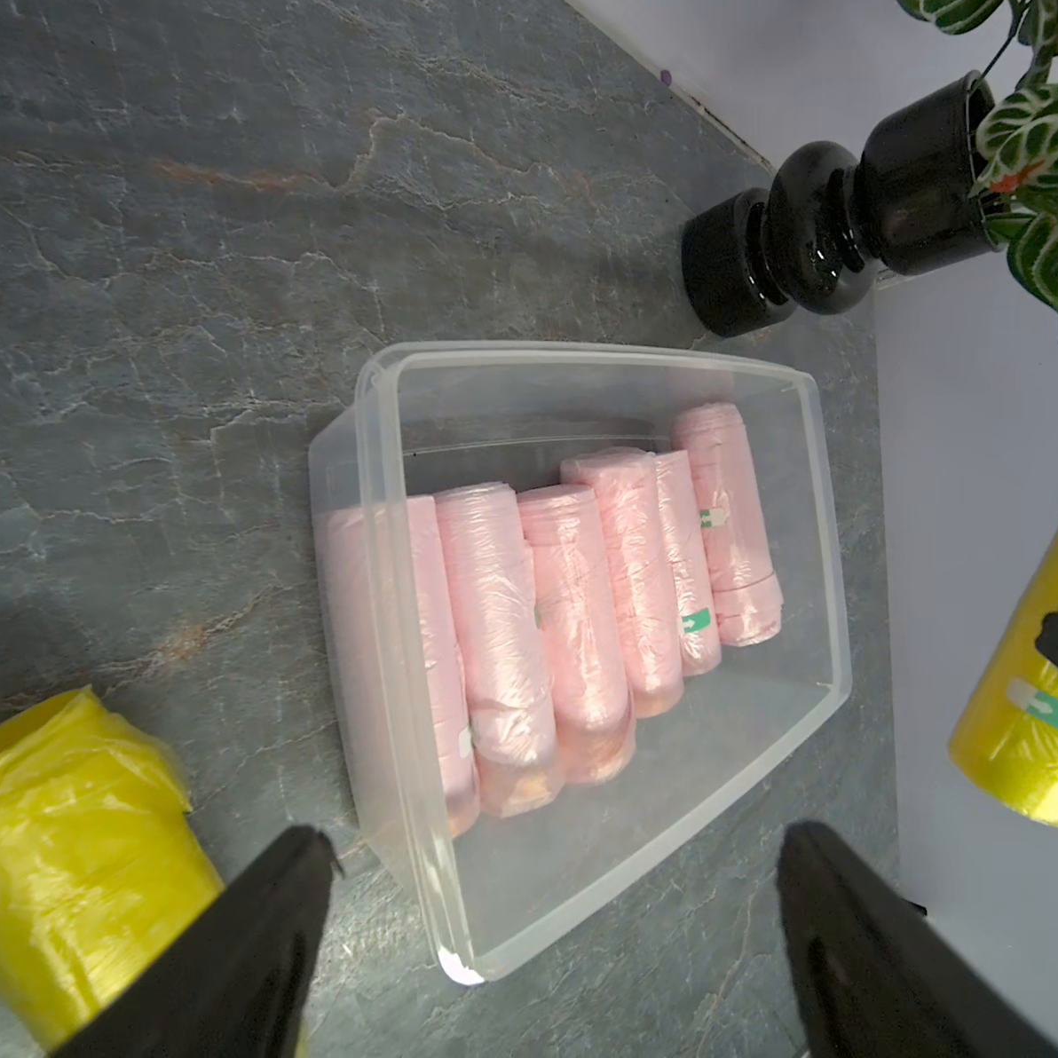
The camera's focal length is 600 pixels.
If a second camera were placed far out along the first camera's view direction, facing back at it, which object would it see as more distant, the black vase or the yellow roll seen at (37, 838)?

the yellow roll

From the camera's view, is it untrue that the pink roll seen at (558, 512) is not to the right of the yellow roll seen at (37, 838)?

yes

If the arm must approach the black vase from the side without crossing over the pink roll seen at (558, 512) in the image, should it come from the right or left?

right

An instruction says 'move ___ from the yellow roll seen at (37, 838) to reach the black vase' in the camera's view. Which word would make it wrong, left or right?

left

